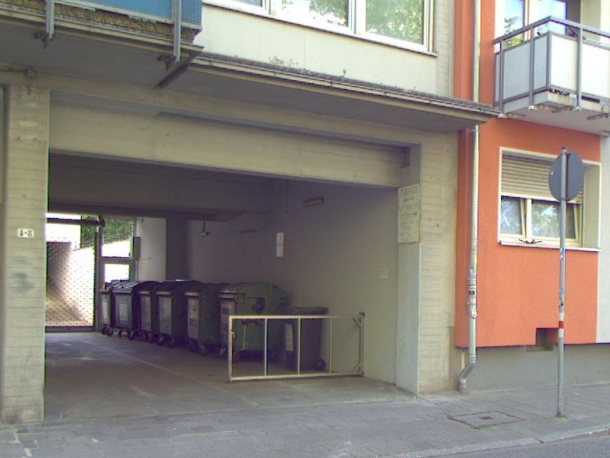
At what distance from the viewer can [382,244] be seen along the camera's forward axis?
11.1m

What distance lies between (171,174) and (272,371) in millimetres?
4752

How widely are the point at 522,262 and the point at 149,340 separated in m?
9.20

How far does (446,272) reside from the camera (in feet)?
33.5

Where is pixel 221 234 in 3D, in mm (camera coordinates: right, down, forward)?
(-1920, 137, 17003)

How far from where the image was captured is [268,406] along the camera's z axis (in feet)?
28.2

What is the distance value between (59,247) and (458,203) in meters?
26.2

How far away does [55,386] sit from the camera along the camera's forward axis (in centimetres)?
935

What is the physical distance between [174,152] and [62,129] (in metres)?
1.30

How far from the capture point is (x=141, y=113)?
8903 mm

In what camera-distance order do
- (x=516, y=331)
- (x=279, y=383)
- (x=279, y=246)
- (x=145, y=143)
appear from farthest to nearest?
(x=279, y=246) > (x=516, y=331) > (x=279, y=383) > (x=145, y=143)

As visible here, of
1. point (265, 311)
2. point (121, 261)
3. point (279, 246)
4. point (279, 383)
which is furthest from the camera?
point (121, 261)

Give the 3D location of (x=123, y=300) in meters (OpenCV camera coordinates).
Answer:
(-4.57, 1.76, 18.52)

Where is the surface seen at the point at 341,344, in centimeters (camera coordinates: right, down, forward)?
(62, 186, 1196)

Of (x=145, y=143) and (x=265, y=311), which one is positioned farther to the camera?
(x=265, y=311)

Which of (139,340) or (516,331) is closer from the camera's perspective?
(516,331)

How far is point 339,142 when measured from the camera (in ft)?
33.4

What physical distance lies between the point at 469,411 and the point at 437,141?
370 cm

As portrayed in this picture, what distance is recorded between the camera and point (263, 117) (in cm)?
910

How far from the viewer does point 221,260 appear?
1690 centimetres

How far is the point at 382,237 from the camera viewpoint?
11.0m

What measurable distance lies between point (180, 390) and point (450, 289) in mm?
3994

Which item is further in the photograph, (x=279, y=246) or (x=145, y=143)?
(x=279, y=246)
